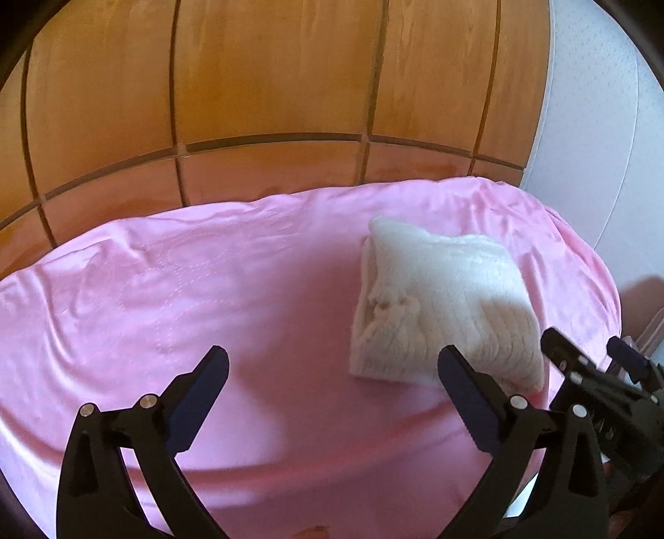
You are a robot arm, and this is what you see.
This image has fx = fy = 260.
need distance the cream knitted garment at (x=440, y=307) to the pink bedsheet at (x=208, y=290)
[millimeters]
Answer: approx. 253 mm
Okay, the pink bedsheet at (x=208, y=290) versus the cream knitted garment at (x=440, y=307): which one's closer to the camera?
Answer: the cream knitted garment
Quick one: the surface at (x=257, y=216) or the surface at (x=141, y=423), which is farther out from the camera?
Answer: the surface at (x=257, y=216)
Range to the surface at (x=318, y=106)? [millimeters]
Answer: approx. 407 mm
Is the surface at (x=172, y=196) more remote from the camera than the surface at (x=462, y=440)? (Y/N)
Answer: Y
